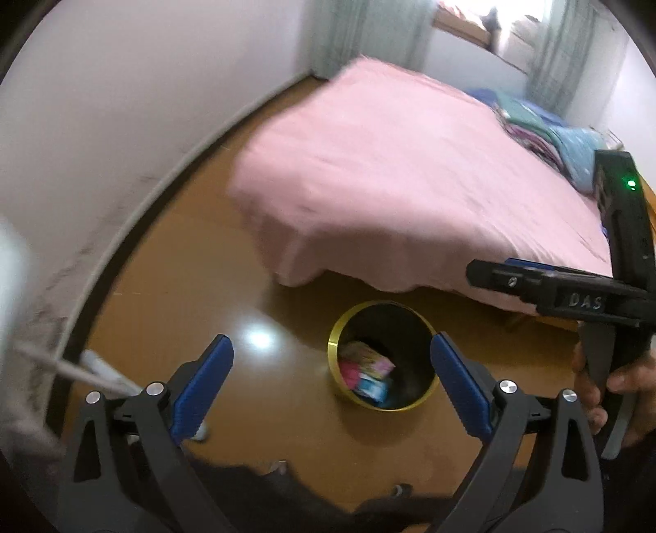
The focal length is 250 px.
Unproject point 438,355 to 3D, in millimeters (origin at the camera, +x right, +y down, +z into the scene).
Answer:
(51, 41, 104)

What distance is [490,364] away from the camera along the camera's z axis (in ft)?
2.389

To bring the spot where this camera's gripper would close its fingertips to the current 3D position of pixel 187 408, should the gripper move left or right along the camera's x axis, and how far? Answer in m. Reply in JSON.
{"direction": "left", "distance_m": 0.047}

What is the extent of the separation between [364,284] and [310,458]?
571 mm

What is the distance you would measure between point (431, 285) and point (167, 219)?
38.91 inches

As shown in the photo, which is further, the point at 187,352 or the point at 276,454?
the point at 187,352

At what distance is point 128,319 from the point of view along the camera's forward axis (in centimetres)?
62.8

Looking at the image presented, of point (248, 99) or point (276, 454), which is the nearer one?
point (276, 454)

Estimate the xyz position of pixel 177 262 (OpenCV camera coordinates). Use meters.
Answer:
(-0.532, -0.016, 0.777)

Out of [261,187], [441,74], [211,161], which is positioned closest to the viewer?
[261,187]

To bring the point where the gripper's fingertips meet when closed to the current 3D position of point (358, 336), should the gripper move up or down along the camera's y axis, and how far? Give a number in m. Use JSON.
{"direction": "down", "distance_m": 0.157}

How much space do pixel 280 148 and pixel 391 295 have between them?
57.5 cm

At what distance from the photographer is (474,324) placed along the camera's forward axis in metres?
0.808

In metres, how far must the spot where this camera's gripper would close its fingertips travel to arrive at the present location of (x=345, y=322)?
0.392

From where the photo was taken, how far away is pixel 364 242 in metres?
0.471

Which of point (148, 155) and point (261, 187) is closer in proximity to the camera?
point (261, 187)

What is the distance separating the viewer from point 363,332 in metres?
0.665

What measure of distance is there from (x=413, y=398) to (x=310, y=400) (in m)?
0.274

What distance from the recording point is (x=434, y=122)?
2.729ft

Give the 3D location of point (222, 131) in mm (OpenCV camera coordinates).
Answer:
(-566, -722, 1121)

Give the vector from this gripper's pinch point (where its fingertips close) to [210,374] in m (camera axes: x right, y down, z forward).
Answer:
(-0.047, 0.008, -0.045)

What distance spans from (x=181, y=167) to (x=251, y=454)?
3.662ft

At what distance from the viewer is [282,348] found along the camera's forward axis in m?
0.685

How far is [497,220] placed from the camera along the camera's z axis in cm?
51.2

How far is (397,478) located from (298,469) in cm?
28.3

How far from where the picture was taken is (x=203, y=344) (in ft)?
2.127

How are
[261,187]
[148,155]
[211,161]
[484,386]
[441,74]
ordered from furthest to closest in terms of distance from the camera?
1. [441,74]
2. [211,161]
3. [148,155]
4. [261,187]
5. [484,386]
